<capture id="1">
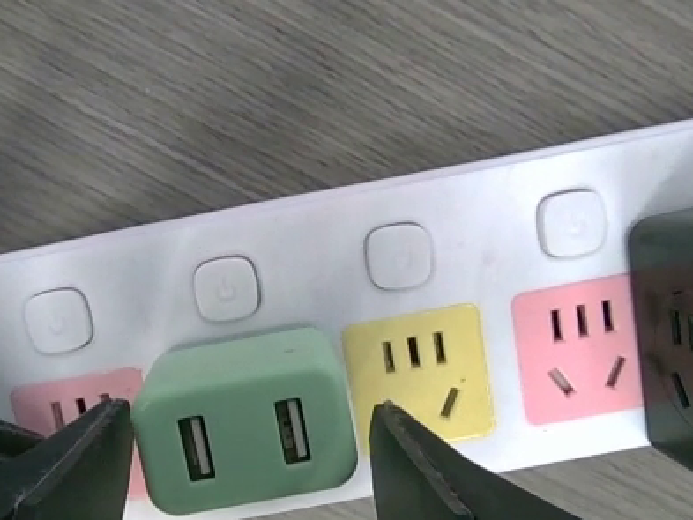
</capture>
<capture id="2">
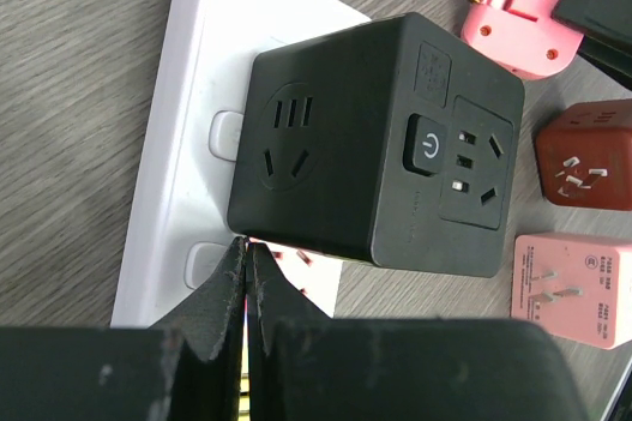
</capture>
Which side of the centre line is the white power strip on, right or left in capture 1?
Right

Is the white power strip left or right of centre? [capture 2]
Left

